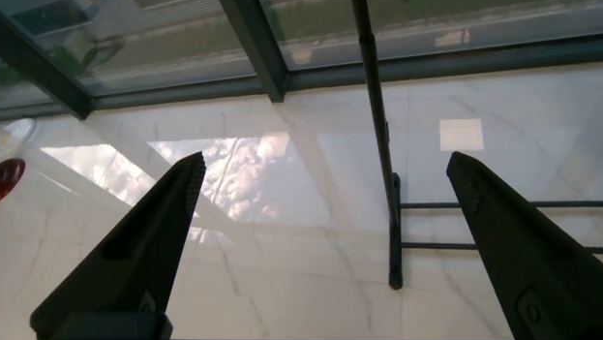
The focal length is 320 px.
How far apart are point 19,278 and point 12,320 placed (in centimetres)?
19.4

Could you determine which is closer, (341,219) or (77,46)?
(341,219)

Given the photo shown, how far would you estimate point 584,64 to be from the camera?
3.891 ft

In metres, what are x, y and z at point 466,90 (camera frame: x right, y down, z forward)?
(0.665, -0.321, 1.274)

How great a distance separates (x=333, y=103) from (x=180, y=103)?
2.921 feet

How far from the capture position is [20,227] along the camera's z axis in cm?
165.5

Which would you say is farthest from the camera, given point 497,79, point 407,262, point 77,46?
point 77,46

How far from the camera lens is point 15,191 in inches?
71.96

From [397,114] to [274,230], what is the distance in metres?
0.687

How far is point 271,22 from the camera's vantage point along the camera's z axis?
1.376 meters

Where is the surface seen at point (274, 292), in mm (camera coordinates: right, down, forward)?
(-91, 414, 1070)

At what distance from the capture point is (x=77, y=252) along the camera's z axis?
4.753 feet

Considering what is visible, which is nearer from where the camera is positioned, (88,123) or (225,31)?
(225,31)

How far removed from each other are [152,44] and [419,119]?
131.8 centimetres

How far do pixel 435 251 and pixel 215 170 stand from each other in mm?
964

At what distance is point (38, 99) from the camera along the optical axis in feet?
6.847

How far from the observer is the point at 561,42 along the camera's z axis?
120.6 centimetres

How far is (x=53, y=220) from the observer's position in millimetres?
1609

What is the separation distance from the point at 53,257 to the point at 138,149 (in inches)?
25.18

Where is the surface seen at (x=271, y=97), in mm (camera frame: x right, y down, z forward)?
(-144, -350, 1524)

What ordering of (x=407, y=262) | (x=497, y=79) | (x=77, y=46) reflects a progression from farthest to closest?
(x=77, y=46) → (x=497, y=79) → (x=407, y=262)

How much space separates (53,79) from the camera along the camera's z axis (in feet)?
5.840
